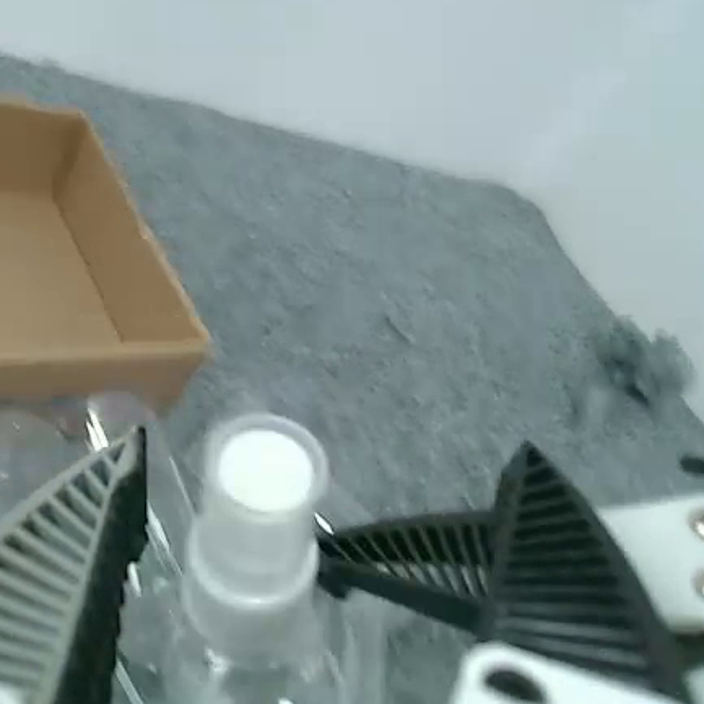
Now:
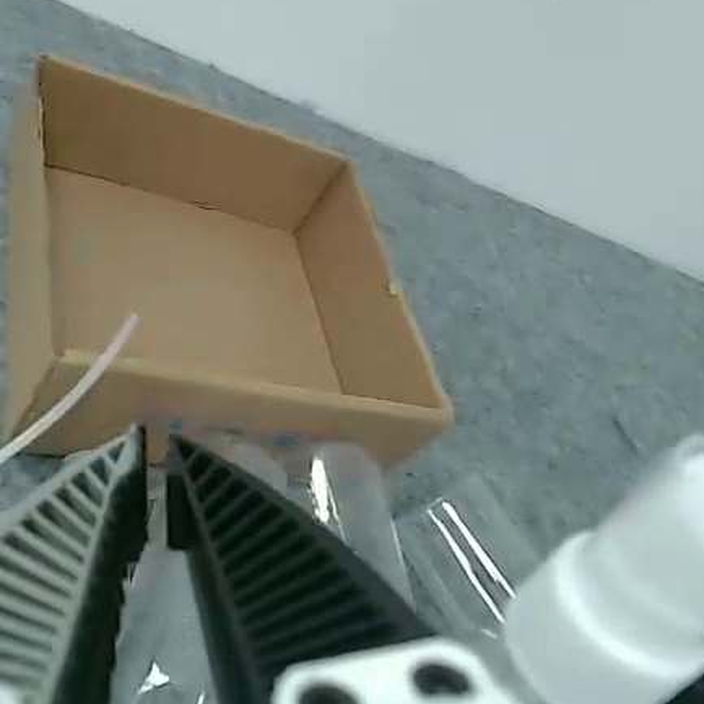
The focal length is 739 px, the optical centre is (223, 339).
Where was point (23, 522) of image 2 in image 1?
on the gripper
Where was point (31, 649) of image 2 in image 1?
on the gripper
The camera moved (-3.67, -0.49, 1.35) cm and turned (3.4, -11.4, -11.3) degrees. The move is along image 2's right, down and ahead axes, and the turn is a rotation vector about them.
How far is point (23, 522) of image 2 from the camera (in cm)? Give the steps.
Match in image 1: it moves with the camera, so can't triangulate
Depth by eye ≈ 10.8 cm
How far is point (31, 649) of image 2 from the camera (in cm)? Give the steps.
Match in image 1: it moves with the camera, so can't triangulate
Depth by eye ≈ 8.5 cm
